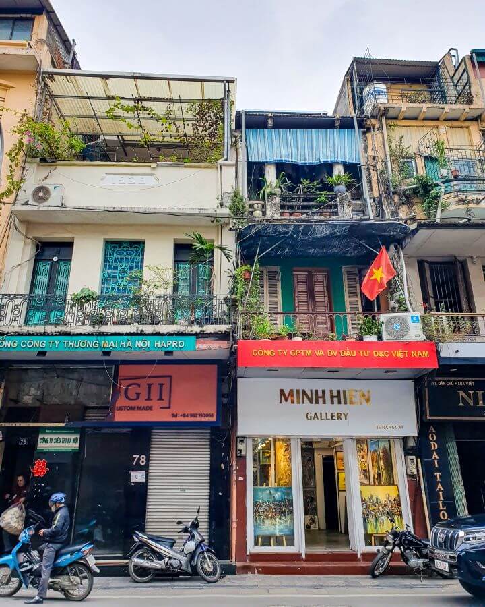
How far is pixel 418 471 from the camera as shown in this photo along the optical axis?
36.3ft

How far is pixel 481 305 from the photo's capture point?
1243cm

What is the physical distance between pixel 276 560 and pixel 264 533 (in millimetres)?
638

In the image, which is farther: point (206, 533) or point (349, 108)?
point (349, 108)

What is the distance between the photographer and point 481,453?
1226 cm

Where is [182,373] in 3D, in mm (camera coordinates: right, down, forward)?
(-1592, 1841, 11188)

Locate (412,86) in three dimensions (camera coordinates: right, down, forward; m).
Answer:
(6.05, -7.71, 15.08)

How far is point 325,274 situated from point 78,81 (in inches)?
365

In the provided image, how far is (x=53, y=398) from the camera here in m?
11.2

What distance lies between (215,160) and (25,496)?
34.2 feet

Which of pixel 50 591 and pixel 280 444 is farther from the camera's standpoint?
pixel 280 444

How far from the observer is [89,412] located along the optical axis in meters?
11.1

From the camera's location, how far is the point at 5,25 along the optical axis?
13.3 m

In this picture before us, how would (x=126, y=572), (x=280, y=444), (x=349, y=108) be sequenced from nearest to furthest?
(x=126, y=572), (x=280, y=444), (x=349, y=108)

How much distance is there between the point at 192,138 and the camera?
13969 millimetres

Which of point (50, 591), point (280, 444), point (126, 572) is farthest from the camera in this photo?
point (280, 444)

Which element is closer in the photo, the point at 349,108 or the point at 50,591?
the point at 50,591

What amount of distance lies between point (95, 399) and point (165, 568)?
14.8 feet

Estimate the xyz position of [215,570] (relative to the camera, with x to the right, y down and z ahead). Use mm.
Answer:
(-550, 5517, 8750)

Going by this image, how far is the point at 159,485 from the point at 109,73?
1128 centimetres

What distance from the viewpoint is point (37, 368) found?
11.4 metres

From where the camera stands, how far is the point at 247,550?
33.3 feet

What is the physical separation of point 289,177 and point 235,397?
7107mm
